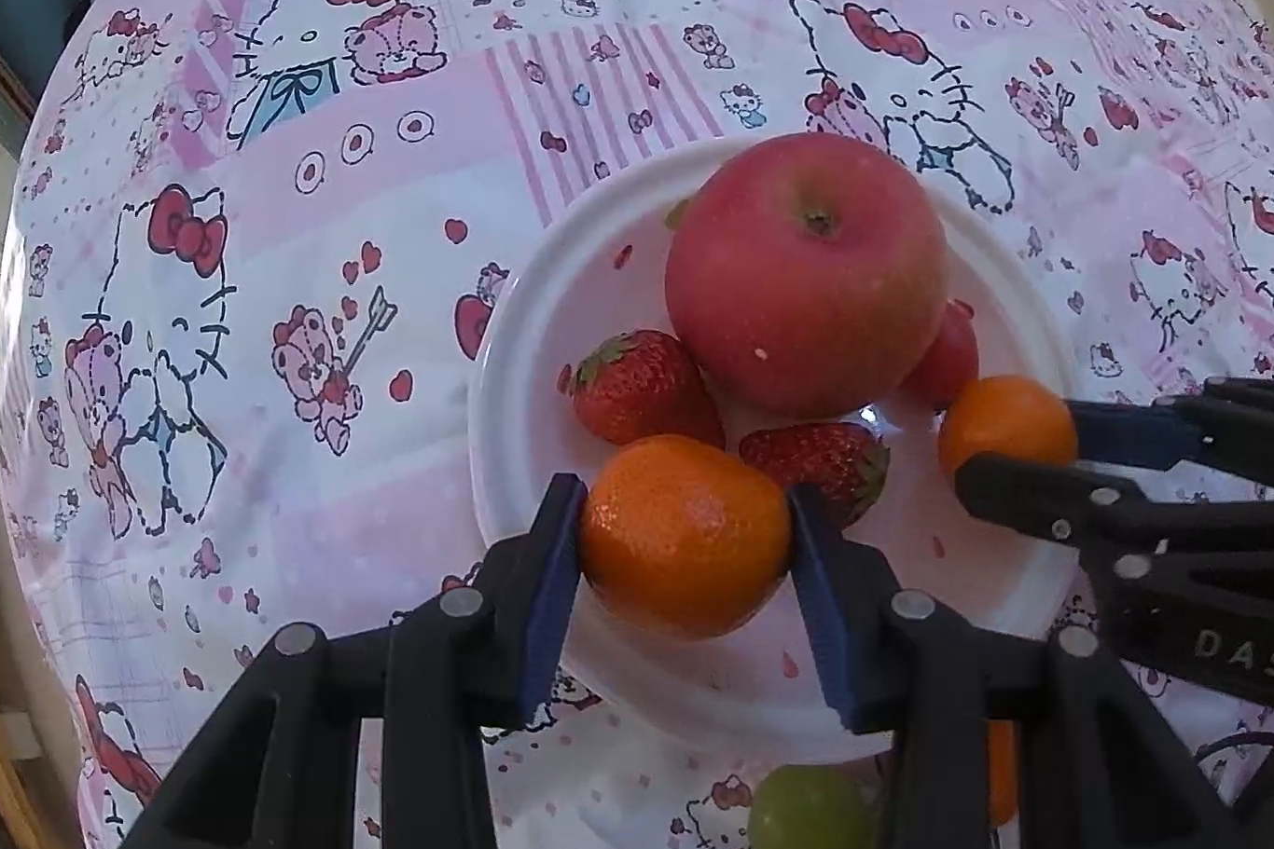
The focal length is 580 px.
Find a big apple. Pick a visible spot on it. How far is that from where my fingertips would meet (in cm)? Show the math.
Where the fingertips would meet: pixel (680, 499), depth ≈ 13.1 cm
Big apple: pixel (806, 258), depth ≈ 13.0 cm
Forward = object depth − fingertip depth = 13.0 − 13.1 = -0.1 cm
Right of the fingertips ≈ 2.9 cm
Down from the fingertips ≈ -5.6 cm
Distance = √(forward² + right² + down²) = √((-0.1)² + 2.9² + (-5.6)²) = 6.3 cm
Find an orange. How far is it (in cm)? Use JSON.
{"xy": [686, 532], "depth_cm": 10.0}
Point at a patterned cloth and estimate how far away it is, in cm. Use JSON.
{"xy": [329, 94], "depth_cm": 18.9}
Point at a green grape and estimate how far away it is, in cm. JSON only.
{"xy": [810, 818], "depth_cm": 10.3}
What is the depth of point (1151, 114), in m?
0.237
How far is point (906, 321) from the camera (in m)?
0.134
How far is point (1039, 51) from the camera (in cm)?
24.2
